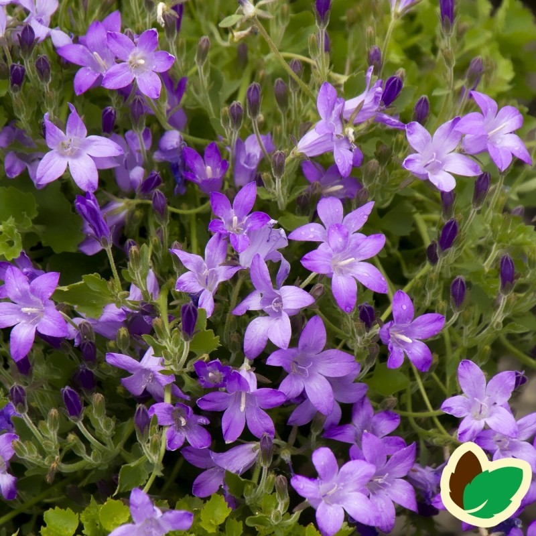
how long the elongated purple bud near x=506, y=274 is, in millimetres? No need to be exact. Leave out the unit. 14
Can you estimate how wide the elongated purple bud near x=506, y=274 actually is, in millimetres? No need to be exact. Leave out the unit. 6
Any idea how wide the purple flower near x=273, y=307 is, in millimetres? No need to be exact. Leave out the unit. 32
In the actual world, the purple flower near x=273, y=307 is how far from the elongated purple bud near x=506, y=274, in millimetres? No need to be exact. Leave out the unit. 90
